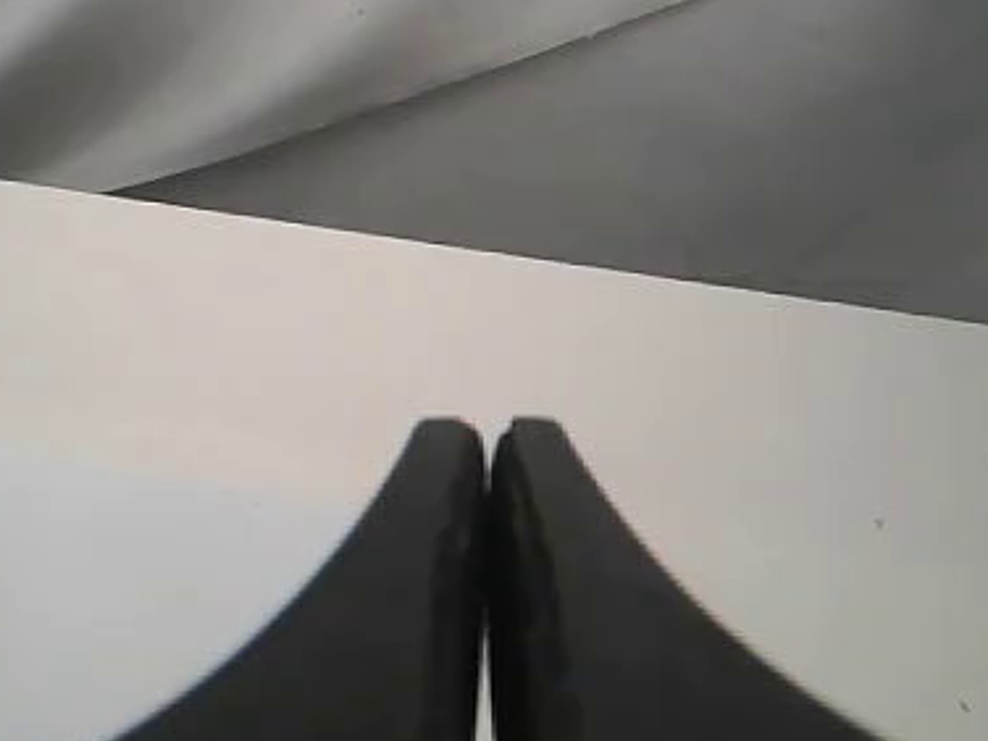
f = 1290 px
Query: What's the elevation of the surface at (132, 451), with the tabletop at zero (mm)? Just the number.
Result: 0
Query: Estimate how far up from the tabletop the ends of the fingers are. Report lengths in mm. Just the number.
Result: 221
